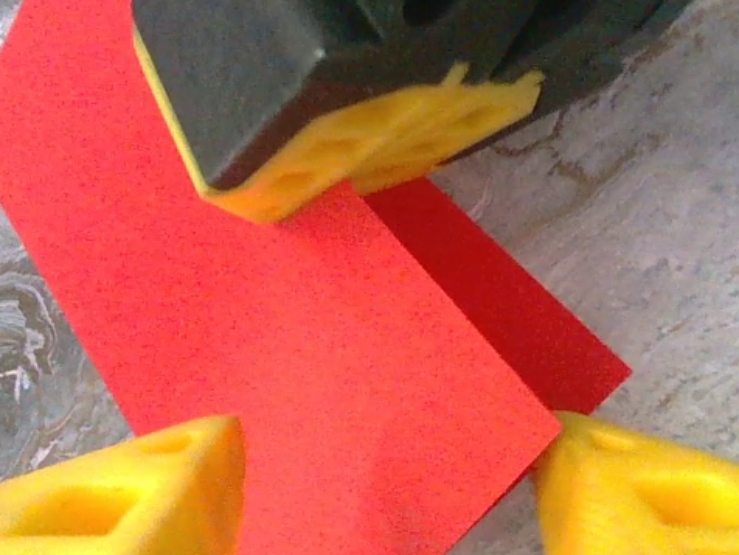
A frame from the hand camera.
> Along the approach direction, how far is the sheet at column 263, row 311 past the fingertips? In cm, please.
2.2 cm
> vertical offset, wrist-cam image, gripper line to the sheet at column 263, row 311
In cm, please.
up 1.0 cm
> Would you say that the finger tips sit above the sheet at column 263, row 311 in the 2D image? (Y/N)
N
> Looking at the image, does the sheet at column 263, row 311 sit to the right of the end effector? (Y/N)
N
